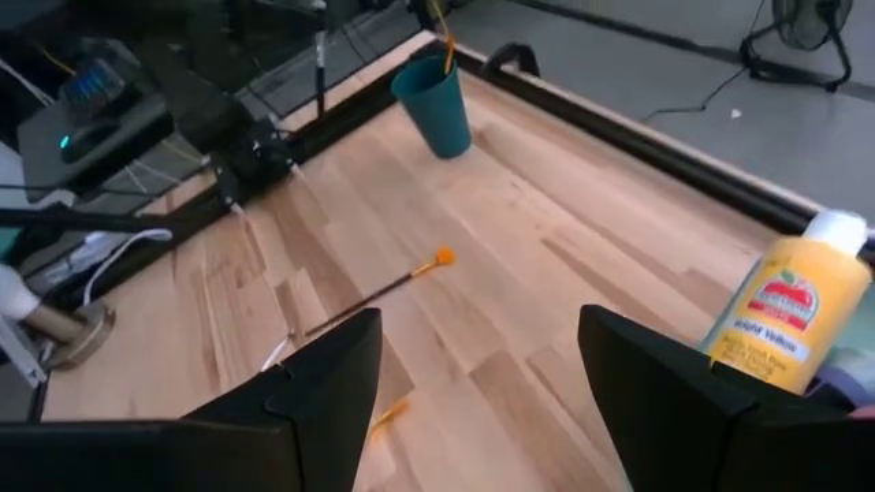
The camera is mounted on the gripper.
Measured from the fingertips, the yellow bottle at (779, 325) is 215mm away.
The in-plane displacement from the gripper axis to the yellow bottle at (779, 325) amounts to 170mm right and 69mm down.
